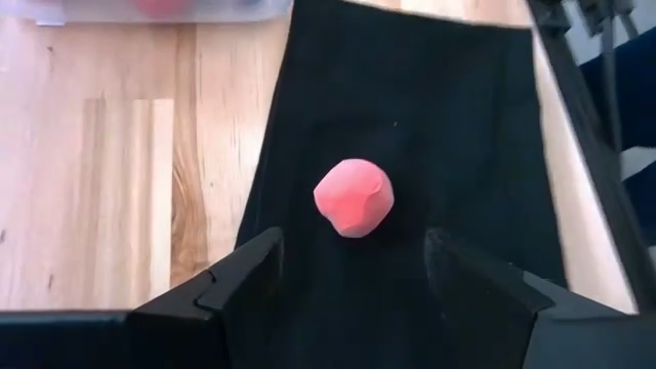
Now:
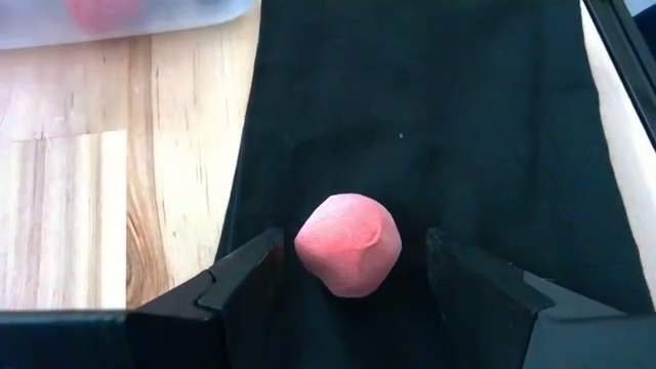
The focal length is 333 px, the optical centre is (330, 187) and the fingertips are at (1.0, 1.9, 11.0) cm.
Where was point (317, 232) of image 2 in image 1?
[331, 185]
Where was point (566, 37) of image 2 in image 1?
[519, 62]
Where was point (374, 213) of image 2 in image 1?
[376, 173]
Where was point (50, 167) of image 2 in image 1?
[109, 123]
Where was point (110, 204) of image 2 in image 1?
[159, 157]
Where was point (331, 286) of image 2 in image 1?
[339, 226]
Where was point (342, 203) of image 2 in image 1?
[352, 165]
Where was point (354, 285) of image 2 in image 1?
[358, 223]
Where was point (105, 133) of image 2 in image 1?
[155, 100]
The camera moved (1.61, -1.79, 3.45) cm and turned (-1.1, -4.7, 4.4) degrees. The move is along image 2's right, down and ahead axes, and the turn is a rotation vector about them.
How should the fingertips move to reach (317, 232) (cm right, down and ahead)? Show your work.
In image 1: (331, 185)
Lens distortion: small
With the camera's turn undone = (331, 185) rotated by (1.1, 4.7, -4.4) degrees = (358, 177)
Parallax in y = 177 − 232 = -55 px
Pixels from centre = 177 − 187 = -10 px
Depth = (focal length × move down − pixels from centre × move ahead) ÷ parallax = (333 × (-1.79) − (-10) × 3.45) ÷ (-55) = (-596.07 − (-34.5)) ÷ (-55) = -561.57 ÷ (-55) = 10.2 cm
Right of the camera = (x − centre x) × depth ÷ focal length = (317 − 330) × 10.2 ÷ 333 = -0.4 cm
Down from the camera = (y − centre y) × depth ÷ focal length = (232 − 187) × 10.2 ÷ 333 = 1.4 cm
From the fingertips = (right, down, depth) − fingertips = (-0.4, 1.4, 10.2) − (1.0, 1.9, 11.0) = (-1.4, -0.5, -0.8) cm
Between the fingers? yes
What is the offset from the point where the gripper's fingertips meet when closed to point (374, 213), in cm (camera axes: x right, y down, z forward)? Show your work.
In image 1: (376, 173)
Lens distortion: small
With the camera's turn undone = (376, 173) rotated by (1.1, 4.7, -4.4) degrees = (403, 162)
Parallax in y = 162 − 213 = -51 px
Pixels from centre = 162 − 187 = -25 px
Depth = (focal length × move down − pixels from centre × move ahead) ÷ parallax = (333 × (-1.79) − (-25) × 3.45) ÷ (-51) = (-596.07 − (-86.25)) ÷ (-51) = -509.82 ÷ (-51) = 10.0 cm
Right of the camera = (x − centre x) × depth ÷ focal length = (374 − 330) × 10.0 ÷ 333 = 1.3 cm
Down from the camera = (y − centre y) × depth ÷ focal length = (213 − 187) × 10.0 ÷ 333 = 0.8 cm
From the fingertips = (right, down, depth) − fingertips = (1.3, 0.8, 10.0) − (1.0, 1.9, 11.0) = (0.3, -1.1, -1.0) cm
Between the fingers? maybe
